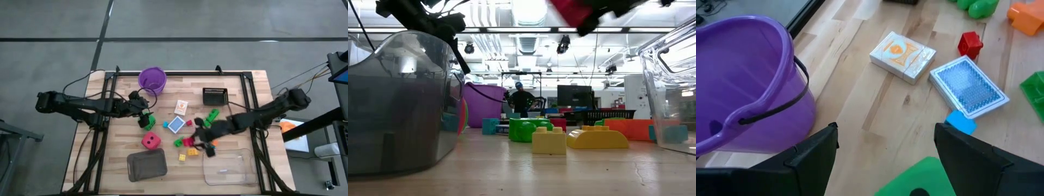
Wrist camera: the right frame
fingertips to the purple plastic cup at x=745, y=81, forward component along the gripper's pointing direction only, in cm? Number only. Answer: 16.3
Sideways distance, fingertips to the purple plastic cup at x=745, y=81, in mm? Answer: left by 204
